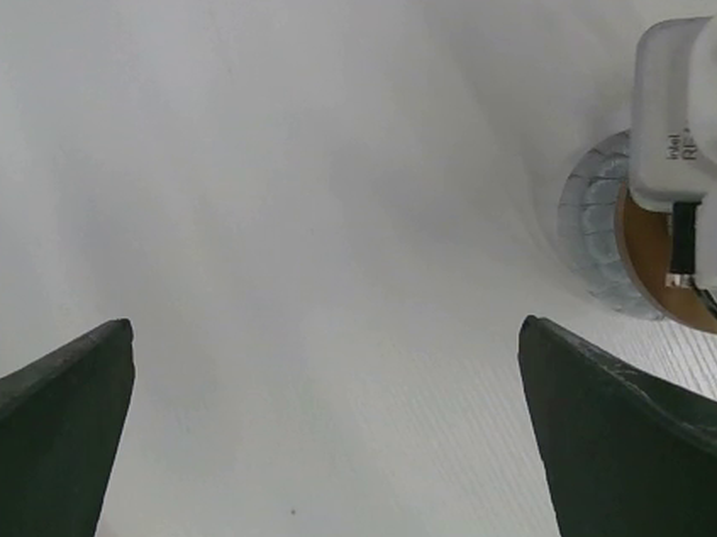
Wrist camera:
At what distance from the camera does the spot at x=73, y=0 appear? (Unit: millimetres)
407
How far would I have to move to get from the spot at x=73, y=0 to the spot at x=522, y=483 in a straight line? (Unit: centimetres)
40.5
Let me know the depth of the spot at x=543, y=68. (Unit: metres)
0.400
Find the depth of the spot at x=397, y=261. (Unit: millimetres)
397
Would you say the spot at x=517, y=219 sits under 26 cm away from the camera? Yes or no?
No.
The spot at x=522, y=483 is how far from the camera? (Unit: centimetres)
39.1
